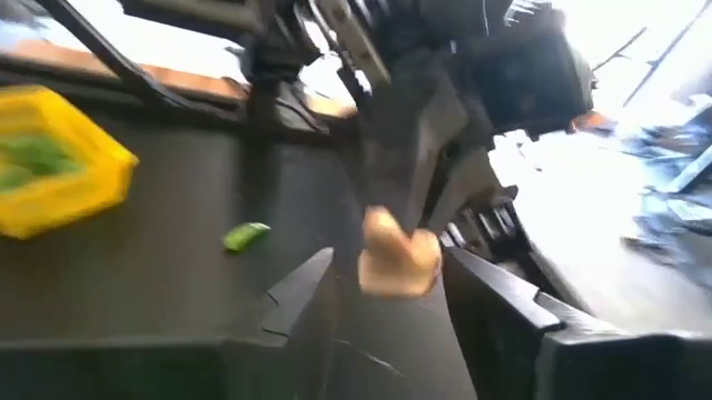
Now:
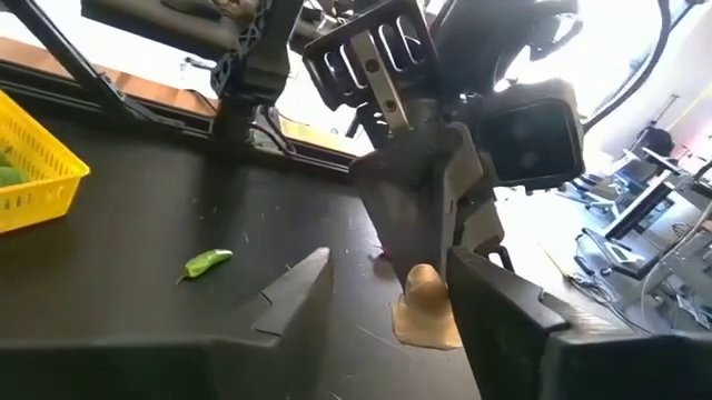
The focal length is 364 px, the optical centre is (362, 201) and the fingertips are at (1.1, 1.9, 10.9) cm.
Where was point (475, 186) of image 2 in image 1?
[460, 134]
